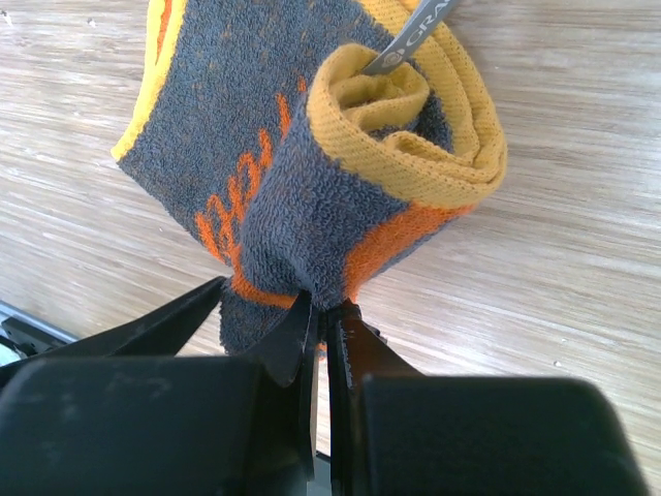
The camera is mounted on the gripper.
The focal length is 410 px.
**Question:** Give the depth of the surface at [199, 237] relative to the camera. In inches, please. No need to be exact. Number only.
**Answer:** 8

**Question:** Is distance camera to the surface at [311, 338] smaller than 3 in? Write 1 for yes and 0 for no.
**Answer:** 0

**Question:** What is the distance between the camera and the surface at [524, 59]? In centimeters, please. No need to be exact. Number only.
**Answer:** 12

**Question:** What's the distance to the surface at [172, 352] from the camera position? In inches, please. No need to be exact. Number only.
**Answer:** 6

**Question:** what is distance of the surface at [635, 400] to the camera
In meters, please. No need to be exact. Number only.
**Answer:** 0.16

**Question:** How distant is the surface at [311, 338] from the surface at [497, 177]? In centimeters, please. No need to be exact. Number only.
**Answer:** 7

